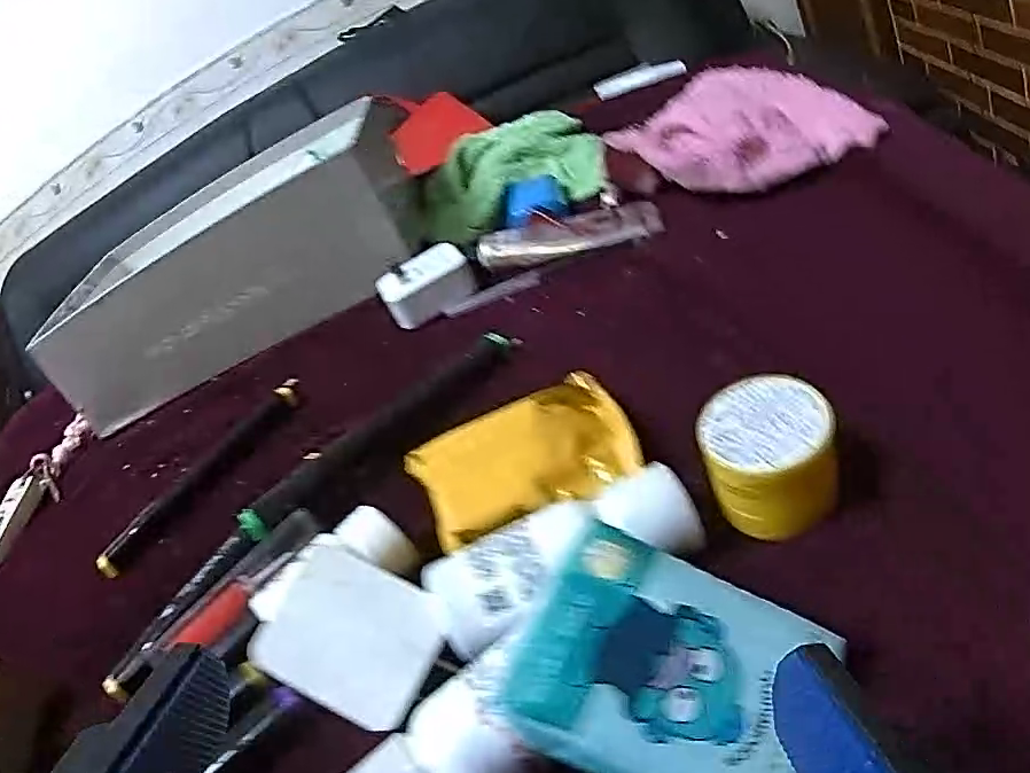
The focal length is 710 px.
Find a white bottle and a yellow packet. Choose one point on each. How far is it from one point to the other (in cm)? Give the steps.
White bottle: pixel (488, 584), depth ≈ 19.8 cm
Yellow packet: pixel (559, 444), depth ≈ 23.6 cm
Gap in the image plane ≈ 4.7 cm
Depth gap = 23.6 - 19.8 = 3.8 cm
Distance = sqrt(gap in the image plane^2 + depth gap^2) = sqrt(4.7^2 + 3.8^2) = 6.0 cm
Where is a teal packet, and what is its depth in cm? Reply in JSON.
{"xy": [641, 666], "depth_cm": 14.7}
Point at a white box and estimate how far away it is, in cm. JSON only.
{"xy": [290, 236], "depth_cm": 40.3}
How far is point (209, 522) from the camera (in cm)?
33.9
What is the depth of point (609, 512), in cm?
19.8
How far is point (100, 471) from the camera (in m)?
0.446
